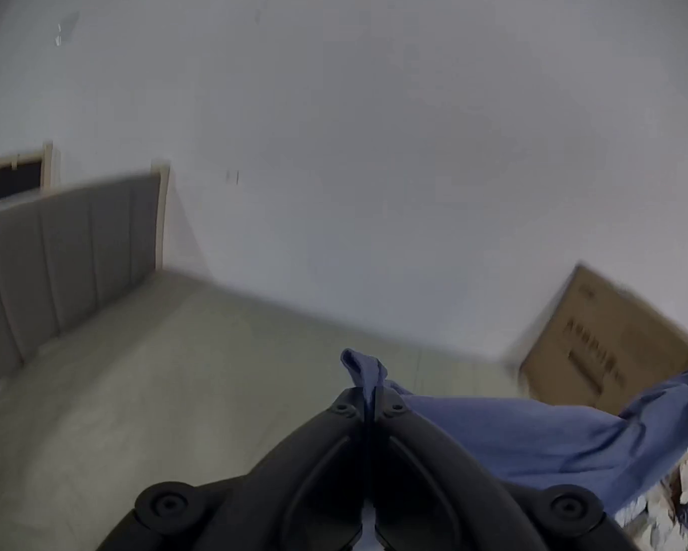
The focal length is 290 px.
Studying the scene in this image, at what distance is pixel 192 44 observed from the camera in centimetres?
65.7

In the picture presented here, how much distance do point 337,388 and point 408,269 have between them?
0.432 m

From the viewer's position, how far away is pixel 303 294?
3.154 feet

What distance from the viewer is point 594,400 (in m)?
0.571

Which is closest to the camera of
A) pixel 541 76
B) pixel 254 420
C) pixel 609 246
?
pixel 254 420

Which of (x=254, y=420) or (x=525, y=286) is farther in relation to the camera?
(x=525, y=286)

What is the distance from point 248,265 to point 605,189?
1309mm

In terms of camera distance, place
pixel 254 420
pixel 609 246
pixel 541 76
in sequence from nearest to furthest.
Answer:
pixel 254 420 → pixel 541 76 → pixel 609 246

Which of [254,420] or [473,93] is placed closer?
[254,420]

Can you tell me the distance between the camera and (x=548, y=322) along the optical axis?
3.039ft

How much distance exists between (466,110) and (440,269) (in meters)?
0.502

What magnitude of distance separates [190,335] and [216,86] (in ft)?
2.443

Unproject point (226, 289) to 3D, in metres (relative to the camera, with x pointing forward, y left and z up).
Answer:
(0.956, 0.415, -0.052)

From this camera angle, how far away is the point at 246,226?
88.3cm

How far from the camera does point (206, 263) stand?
950mm

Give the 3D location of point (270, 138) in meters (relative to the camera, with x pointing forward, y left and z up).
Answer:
(0.771, 0.224, 0.403)

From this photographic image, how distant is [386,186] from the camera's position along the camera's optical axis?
798 mm

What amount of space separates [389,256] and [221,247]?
1.845 feet

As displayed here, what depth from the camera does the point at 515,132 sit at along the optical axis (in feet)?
2.252

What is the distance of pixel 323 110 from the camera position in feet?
2.390

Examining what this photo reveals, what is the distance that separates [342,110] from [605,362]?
108.5 centimetres

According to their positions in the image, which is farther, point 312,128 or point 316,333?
point 316,333

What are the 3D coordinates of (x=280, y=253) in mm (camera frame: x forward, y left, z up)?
(909, 204, 71)
